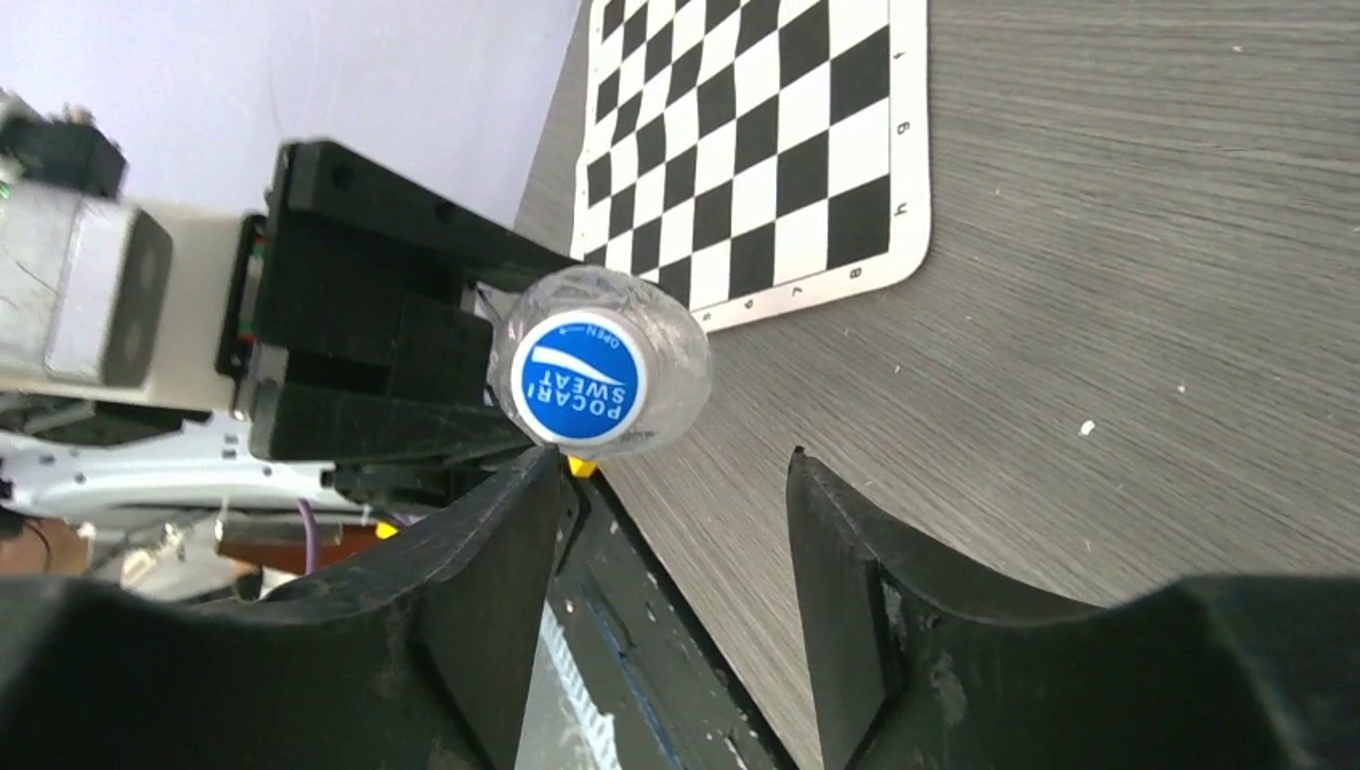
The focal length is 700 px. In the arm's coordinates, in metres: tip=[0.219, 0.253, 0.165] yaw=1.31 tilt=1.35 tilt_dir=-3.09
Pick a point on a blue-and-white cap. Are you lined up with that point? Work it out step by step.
Blue-and-white cap: at (578, 368)
Where the gripper would land if lowered straight down: (1040, 517)
Gap right in the picture ≈ -0.002 m
Gap up in the picture ≈ 0.018 m
Picture right, in the arm's axes = (cos(yaw), sin(yaw)) = (cos(1.31), sin(1.31)) = (0.258, 0.966)
Picture up, in the arm's axes = (-sin(yaw), cos(yaw)) = (-0.966, 0.258)
Move = gap right × picture right + gap up × picture up = -0.002 × (0.258, 0.966) + 0.018 × (-0.966, 0.258) = (-0.018, 0.003) m
Goal = tip + move = (0.219, 0.253) + (-0.018, 0.003) = (0.201, 0.256) m
Distance to move = √((-0.018)² + 0.003²) = 0.018 m
Lined up (within 0.02 m)? 0.018 < 0.02, so yes
